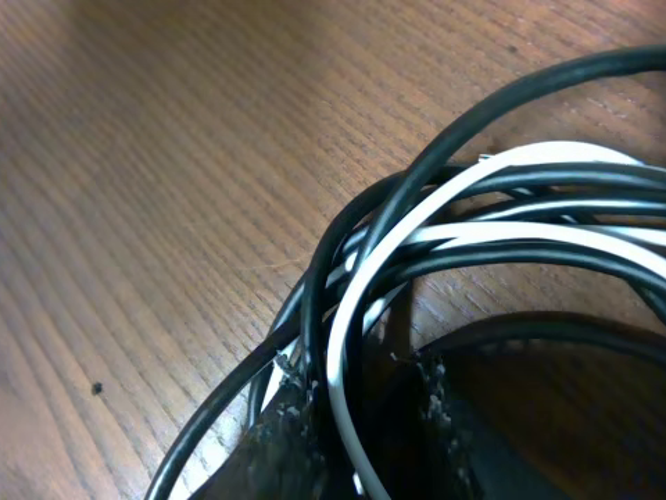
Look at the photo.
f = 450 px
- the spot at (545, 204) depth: 9 cm
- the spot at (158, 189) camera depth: 13 cm
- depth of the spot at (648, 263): 8 cm
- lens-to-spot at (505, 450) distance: 6 cm
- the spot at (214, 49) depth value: 13 cm
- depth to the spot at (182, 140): 13 cm
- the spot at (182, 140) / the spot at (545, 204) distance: 10 cm
